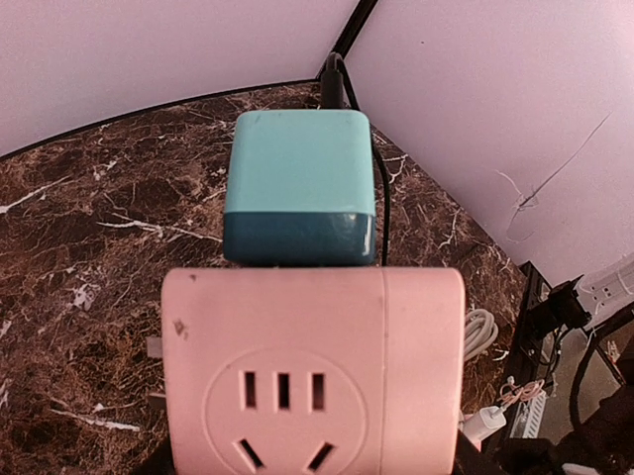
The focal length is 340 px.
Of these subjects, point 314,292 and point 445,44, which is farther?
point 445,44

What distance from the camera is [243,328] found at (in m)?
0.064

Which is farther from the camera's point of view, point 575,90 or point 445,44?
point 445,44

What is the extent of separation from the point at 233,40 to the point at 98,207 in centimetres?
38.8

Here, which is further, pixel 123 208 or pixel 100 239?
pixel 123 208

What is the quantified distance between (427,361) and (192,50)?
1.933 feet

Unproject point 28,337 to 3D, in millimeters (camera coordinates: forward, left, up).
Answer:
(237, 266, -94)

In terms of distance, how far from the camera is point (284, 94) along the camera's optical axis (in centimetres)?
69.1

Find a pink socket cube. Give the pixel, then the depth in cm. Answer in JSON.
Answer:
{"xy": [312, 366], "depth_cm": 6.2}

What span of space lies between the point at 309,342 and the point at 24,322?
0.334m

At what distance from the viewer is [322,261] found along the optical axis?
0.083 m

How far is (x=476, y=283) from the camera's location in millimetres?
578

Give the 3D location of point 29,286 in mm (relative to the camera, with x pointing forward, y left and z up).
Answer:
(263, 285, -48)

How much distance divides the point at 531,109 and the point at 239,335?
79.3 centimetres

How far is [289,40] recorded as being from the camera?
25.46 inches

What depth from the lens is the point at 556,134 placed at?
1.918 feet

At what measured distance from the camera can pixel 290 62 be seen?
28.09 inches

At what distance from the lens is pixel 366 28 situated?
29.24 inches
